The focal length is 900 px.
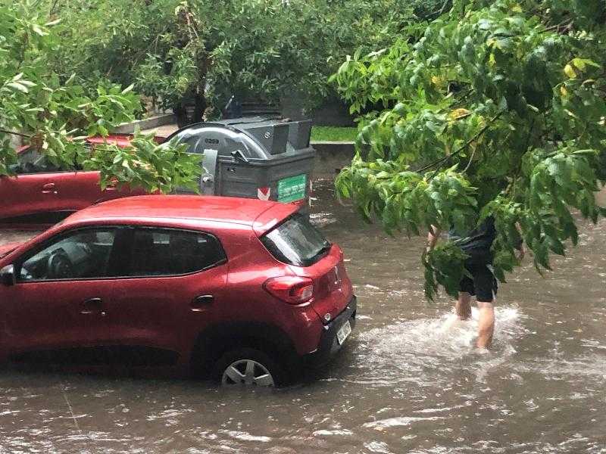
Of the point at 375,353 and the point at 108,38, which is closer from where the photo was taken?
the point at 375,353

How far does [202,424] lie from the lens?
21.0 feet

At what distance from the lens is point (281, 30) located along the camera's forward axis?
1418 centimetres

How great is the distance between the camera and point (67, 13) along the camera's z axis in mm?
13836

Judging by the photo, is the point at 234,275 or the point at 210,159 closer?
the point at 234,275

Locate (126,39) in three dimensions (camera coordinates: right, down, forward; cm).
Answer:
(-276, -292, 1398)

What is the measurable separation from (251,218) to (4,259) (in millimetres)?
2048

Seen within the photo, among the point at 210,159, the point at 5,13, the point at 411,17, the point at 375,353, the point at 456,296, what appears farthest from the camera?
the point at 411,17

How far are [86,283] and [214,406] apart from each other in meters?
1.40

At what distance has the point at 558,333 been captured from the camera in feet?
27.8

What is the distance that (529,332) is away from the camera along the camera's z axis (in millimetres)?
8508

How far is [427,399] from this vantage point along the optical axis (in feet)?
22.4

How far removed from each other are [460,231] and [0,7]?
150 inches

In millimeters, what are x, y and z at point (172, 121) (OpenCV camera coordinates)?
(-3780, -3057, 25938)

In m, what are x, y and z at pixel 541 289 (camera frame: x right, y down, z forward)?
(2.67, 0.70, 10.02)

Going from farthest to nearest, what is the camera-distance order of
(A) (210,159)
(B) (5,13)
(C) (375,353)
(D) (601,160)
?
(A) (210,159)
(C) (375,353)
(B) (5,13)
(D) (601,160)

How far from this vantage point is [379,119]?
4.65 metres

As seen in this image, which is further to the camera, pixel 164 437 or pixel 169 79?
pixel 169 79

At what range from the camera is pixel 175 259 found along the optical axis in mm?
6863

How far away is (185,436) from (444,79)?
3.19m

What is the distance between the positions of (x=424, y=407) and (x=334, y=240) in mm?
6313

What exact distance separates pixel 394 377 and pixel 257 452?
1.73 m

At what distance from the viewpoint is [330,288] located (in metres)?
6.98
